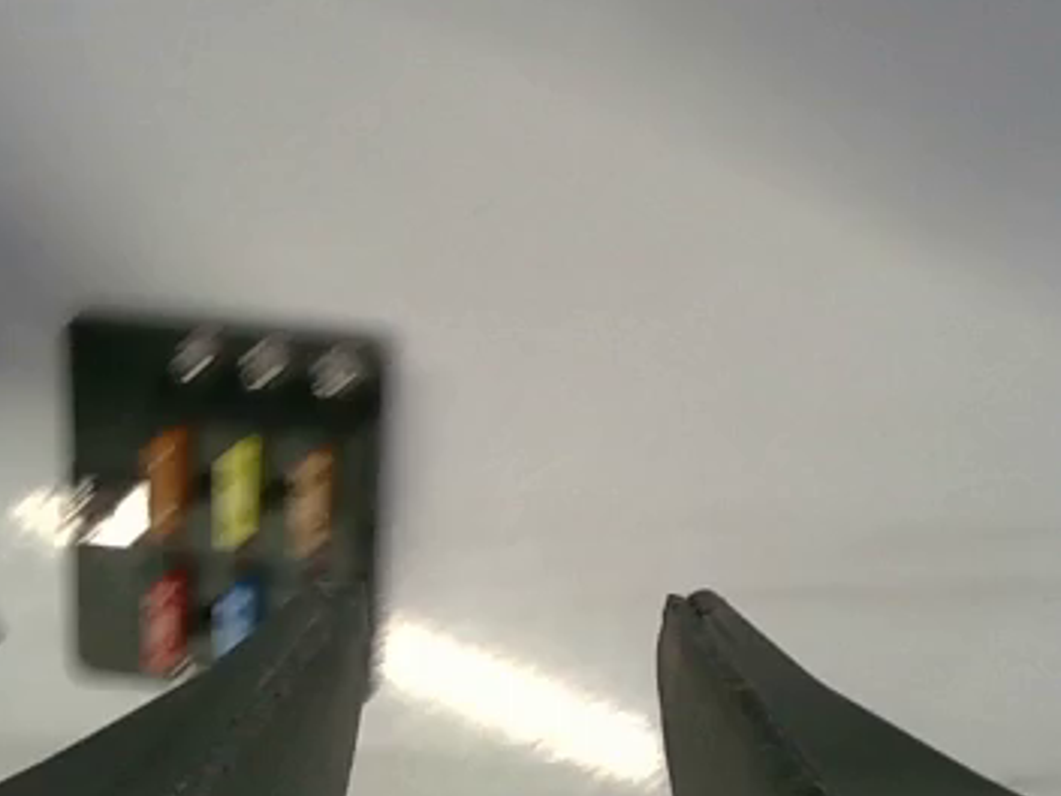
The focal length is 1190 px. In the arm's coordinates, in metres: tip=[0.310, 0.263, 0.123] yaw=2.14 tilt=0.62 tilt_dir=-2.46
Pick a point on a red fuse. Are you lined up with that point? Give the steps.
Red fuse: pixel (167, 604)
Going straight down, the gripper lands at: (551, 422)
Offset right in the image ≈ -0.076 m
Offset up in the image ≈ -0.034 m
Image right, in the arm's axes = (cos(yaw), sin(yaw)) = (cos(2.14), sin(2.14)) = (-0.539, 0.842)
Image up, in the arm's axes = (-sin(yaw), cos(yaw)) = (-0.842, -0.539)
Move = offset right * image right + offset up * image up = -0.076 * (-0.539, 0.842) + (-0.034) * (-0.842, -0.539) = (0.070, -0.046) m
New position = tip + move = (0.310, 0.263) + (0.070, -0.046) = (0.380, 0.217) m
Distance to move = sqrt(0.070^2 + (-0.046)^2) = 0.084 m
Lined up (within 0.02 m)? 0.084 >= 0.02, so no
